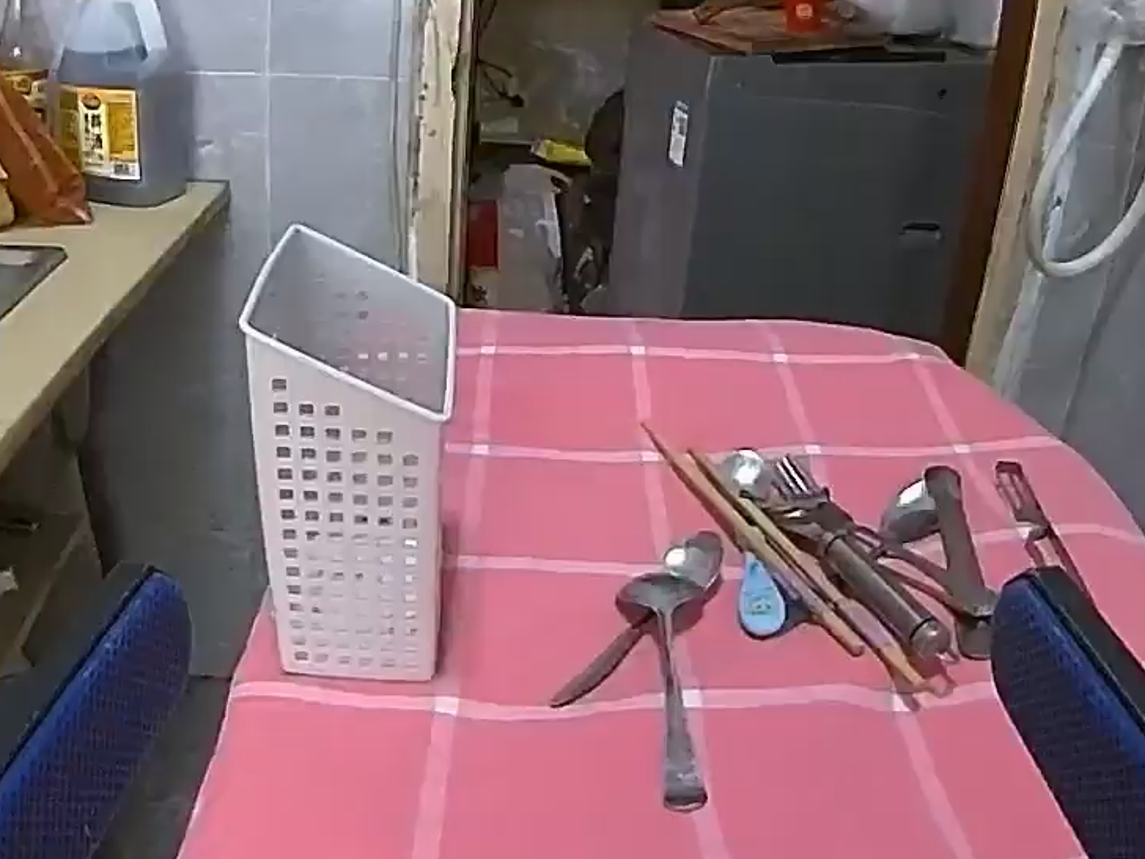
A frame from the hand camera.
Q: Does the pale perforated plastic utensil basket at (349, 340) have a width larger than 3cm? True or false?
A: True
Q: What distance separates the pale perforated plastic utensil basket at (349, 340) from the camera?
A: About 44.5cm
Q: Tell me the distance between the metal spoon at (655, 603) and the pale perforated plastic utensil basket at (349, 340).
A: About 18.9cm
